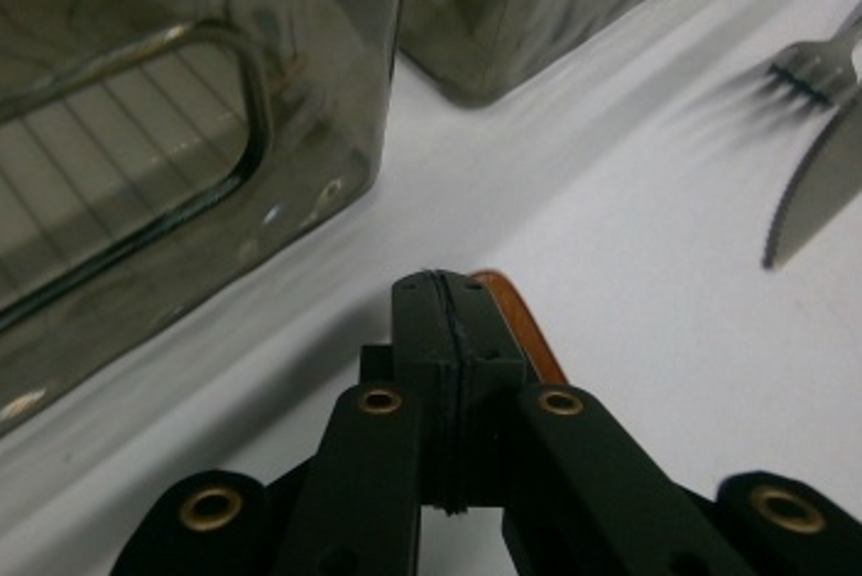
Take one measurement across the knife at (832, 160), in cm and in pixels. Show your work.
True span ≈ 1.8 cm
Opposite edges: (814, 142), (861, 189)
Apparent span = √((861 − 814)² + (189 − 142)²) = 66 px
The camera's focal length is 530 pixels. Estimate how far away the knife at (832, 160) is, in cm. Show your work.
Depth = focal length × true span / apparent span = 530 × 1.8 / 66 = 14.5 cm
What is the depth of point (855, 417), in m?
0.119
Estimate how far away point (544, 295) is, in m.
0.126
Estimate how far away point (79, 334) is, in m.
0.093
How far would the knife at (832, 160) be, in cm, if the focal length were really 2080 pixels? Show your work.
Depth = focal length × true span / apparent span = 2080 × 1.8 / 66 = 56.7 cm
